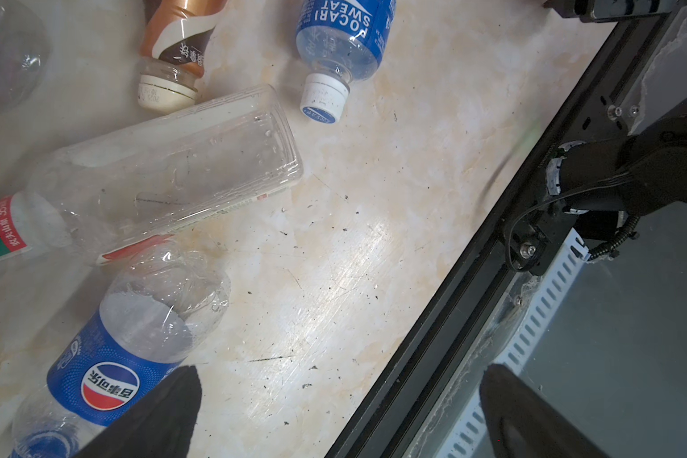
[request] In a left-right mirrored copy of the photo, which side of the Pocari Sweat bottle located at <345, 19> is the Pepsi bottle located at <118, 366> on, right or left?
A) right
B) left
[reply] A
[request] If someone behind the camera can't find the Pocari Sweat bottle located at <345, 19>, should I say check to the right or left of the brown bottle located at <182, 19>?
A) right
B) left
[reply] A
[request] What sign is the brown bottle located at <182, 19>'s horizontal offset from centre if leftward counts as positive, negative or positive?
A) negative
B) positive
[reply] B
